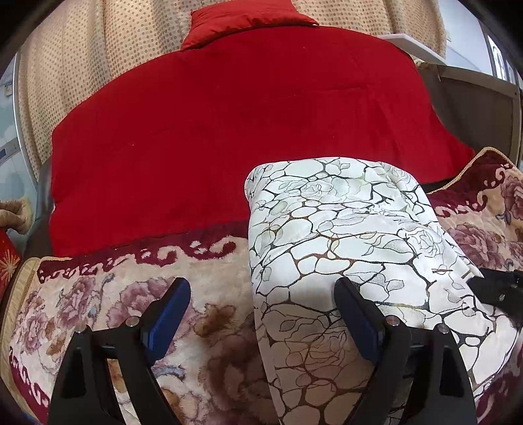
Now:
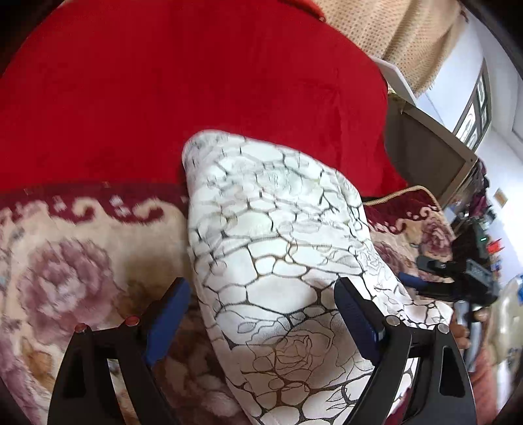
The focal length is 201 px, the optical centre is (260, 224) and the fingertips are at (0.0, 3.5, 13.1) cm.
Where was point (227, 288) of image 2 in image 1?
[273, 290]
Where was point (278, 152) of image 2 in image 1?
[319, 163]
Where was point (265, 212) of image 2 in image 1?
[305, 217]
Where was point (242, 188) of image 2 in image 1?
[286, 203]
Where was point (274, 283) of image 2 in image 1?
[316, 281]
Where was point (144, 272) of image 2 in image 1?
[218, 296]
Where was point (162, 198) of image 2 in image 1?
[234, 234]
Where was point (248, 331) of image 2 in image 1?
[289, 329]
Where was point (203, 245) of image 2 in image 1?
[257, 258]
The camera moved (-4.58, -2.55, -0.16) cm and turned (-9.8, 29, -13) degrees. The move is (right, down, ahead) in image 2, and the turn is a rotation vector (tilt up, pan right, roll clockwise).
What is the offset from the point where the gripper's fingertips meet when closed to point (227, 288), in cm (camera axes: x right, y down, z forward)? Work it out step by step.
Match in image 1: (273, 290)
Lens distortion: small
With the camera's turn undone = (273, 290) rotated by (9.8, -29, 13) degrees = (154, 248)
Parallax in x = 154 - 227 = -73 px
Pixels from centre = 154 - 260 = -106 px
Depth = (focal length × move right - pixels from centre × move ahead) / parallax = (201 × (-4.58) - (-106) × (-0.16)) / (-73) = (-920.58 - 16.96) / (-73) = -937.54 / (-73) = 12.8 cm
Right of the camera ≈ -2.2 cm
Down from the camera ≈ 4.2 cm
From the fingertips = (right, down, depth) - fingertips = (-2.2, 4.2, 12.8) - (0.0, 3.5, 13.1) = (-2.2, 0.7, -0.3) cm
Would closing now pinch that exact spot? maybe
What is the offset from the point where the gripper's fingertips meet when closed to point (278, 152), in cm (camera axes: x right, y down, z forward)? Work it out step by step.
Match in image 1: (319, 163)
Lens distortion: small
With the camera's turn undone = (319, 163) rotated by (9.8, -29, 13) degrees = (233, 129)
Parallax in x = 233 - 278 = -45 px
Pixels from centre = 233 - 260 = -27 px
Depth = (focal length × move right - pixels from centre × move ahead) / parallax = (201 × (-4.58) - (-27) × (-0.16)) / (-45) = (-920.58 - 4.32) / (-45) = -924.9 / (-45) = 20.6 cm
Right of the camera ≈ 1.9 cm
Down from the camera ≈ -7.7 cm
From the fingertips = (right, down, depth) - fingertips = (1.9, -7.7, 20.6) - (0.0, 3.5, 13.1) = (1.9, -11.2, 7.5) cm
Would closing now pinch that exact spot? no
